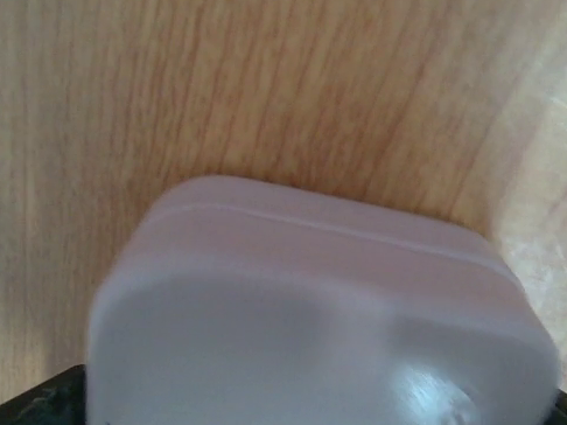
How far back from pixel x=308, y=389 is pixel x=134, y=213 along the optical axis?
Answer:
1.0 inches
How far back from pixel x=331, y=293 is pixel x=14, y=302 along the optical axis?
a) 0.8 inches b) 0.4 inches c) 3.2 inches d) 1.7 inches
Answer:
d
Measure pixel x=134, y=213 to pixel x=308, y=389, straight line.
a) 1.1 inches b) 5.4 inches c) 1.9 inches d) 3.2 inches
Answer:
c
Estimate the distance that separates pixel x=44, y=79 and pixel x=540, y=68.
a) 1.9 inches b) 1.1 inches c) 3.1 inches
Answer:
c
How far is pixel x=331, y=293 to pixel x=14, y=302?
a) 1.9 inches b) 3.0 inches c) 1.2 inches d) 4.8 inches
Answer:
b
